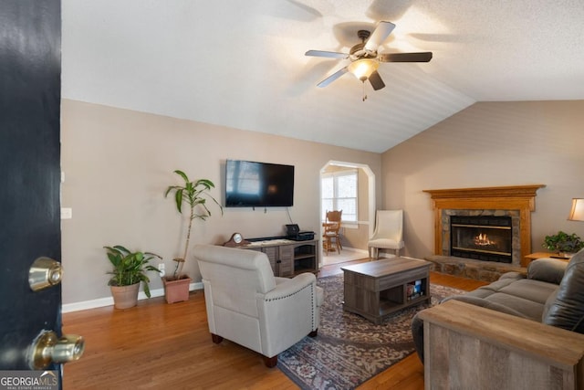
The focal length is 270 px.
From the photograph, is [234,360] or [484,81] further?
[484,81]

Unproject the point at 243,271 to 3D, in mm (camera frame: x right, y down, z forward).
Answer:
(-363, 570, 2012)

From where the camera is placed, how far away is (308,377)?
6.33 feet

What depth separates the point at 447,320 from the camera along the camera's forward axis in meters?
1.38

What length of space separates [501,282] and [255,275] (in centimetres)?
248

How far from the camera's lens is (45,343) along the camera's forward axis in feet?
1.68

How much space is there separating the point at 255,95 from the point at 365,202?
4.24 metres

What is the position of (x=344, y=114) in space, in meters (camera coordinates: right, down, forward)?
(0.89, -1.37, 4.60)

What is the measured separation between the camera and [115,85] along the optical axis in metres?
3.16

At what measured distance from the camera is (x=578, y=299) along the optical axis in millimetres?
1306

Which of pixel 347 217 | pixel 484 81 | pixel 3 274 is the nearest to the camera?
pixel 3 274

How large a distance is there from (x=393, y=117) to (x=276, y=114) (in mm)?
2236

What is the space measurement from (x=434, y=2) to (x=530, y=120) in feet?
11.2

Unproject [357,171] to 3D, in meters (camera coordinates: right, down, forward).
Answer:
(1.72, -0.62, 7.12)

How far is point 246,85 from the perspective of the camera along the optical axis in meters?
3.53

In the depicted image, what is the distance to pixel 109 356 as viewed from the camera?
7.27ft

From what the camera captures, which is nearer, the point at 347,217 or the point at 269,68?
the point at 269,68

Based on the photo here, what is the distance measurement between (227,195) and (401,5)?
313 cm

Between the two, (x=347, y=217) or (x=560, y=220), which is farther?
(x=347, y=217)

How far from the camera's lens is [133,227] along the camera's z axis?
11.6 ft

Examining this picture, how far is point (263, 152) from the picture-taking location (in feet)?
15.3

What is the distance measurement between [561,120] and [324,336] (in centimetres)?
468

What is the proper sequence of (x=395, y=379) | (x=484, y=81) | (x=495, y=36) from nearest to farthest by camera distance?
(x=395, y=379) < (x=495, y=36) < (x=484, y=81)
